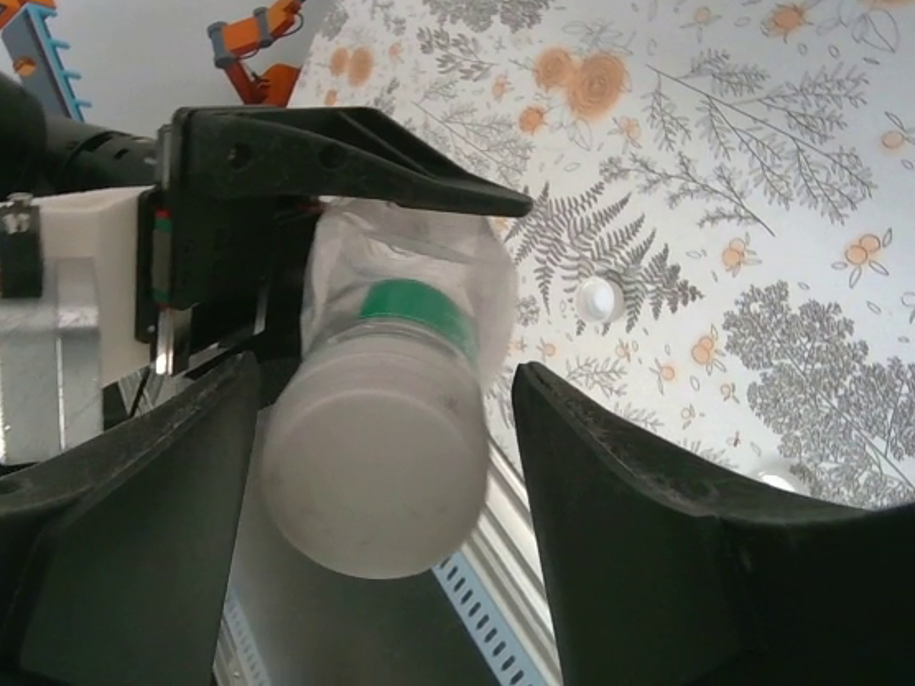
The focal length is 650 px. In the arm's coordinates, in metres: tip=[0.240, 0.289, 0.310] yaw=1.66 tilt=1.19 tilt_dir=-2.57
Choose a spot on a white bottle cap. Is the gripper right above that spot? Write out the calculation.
White bottle cap: pixel (372, 464)
Going straight down, the gripper lands at: (813, 360)
Error right in the picture ≈ 0.030 m, after correcting for the viewing angle (in raw pixels, the point is left of the landing spot)
Error up in the picture ≈ -0.015 m
Picture right, in the arm's axes = (cos(yaw), sin(yaw)) = (cos(1.66), sin(1.66)) = (-0.089, 0.996)
Picture up, in the arm's axes = (-sin(yaw), cos(yaw)) = (-0.996, -0.089)
Move = error right × picture right + error up × picture up = 0.030 × (-0.089, 0.996) + (-0.015) × (-0.996, -0.089) = (0.012, 0.031) m
New position = tip + move = (0.240, 0.289) + (0.012, 0.031) = (0.252, 0.320) m
Length of the move = √(0.012² + 0.031²) = 0.033 m
Lined up (within 0.02 m)? 0.033 ≥ 0.02, so no
